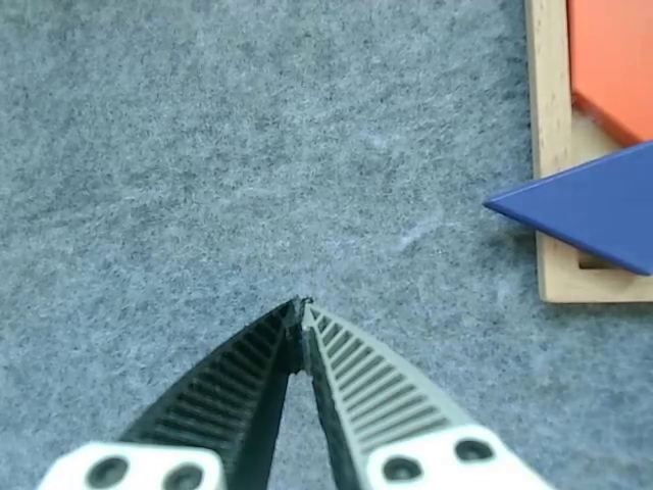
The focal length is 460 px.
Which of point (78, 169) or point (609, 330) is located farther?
point (78, 169)

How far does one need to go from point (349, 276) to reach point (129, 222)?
8.7 cm

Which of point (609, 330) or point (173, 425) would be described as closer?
point (173, 425)

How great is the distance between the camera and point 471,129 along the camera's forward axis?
0.150 m

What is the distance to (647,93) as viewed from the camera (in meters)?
0.131

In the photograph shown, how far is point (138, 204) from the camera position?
6.87 inches

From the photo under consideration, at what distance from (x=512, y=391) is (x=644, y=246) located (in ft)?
0.186

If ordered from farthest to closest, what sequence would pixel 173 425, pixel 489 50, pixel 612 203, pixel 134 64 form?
pixel 134 64 → pixel 489 50 → pixel 612 203 → pixel 173 425

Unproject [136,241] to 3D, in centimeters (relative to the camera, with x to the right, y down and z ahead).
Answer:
(-7.2, -0.2, 17.4)

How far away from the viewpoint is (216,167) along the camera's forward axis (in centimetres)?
16.8

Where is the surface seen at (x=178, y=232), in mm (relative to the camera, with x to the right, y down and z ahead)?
(-55, -5, 171)

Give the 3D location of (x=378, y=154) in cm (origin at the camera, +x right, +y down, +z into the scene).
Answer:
(1.8, -3.1, 15.6)

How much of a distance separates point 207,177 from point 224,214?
0.051ft

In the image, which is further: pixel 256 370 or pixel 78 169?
pixel 78 169

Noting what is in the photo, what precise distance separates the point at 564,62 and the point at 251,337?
11.9 centimetres

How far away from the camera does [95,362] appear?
0.177 meters

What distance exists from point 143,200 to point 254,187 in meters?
0.044

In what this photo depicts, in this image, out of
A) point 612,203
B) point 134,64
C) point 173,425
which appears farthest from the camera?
point 134,64

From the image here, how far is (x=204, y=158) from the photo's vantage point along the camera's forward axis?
16.9 centimetres

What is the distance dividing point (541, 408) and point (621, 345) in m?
0.031

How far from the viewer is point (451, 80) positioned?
15.2 centimetres

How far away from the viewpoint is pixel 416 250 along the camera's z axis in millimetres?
152

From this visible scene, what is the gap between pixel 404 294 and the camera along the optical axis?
0.501 feet
